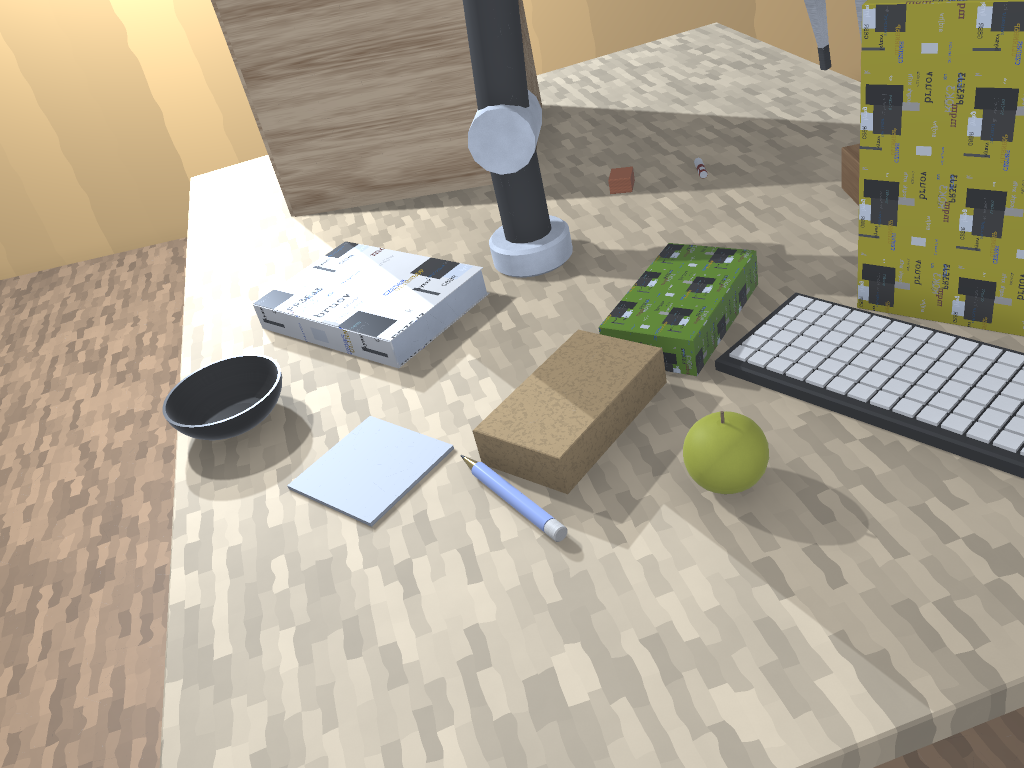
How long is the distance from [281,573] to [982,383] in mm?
572

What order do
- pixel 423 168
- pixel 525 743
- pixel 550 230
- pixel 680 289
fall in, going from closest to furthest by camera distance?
pixel 525 743 < pixel 680 289 < pixel 550 230 < pixel 423 168

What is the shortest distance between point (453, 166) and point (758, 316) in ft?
1.814

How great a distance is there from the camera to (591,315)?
948mm

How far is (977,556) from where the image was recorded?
60.7cm

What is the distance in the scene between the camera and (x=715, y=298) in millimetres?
852

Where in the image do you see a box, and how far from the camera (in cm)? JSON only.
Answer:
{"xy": [685, 303], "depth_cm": 85.5}

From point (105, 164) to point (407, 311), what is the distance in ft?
8.586

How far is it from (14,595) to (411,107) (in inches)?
54.23

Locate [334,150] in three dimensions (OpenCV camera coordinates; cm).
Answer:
(-24.6, -32.3, 126.8)

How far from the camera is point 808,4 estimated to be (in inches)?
35.14

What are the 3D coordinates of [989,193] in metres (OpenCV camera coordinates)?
(0.380, -0.152, 0.729)

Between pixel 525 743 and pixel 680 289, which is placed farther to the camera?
pixel 680 289

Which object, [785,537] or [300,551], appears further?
[300,551]

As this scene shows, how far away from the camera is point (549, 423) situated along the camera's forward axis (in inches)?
29.59

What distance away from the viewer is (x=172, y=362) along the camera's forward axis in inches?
101.19

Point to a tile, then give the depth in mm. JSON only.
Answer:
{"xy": [370, 469], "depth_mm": 807}

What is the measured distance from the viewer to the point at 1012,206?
0.724 m

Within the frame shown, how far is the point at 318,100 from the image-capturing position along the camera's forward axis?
1228mm
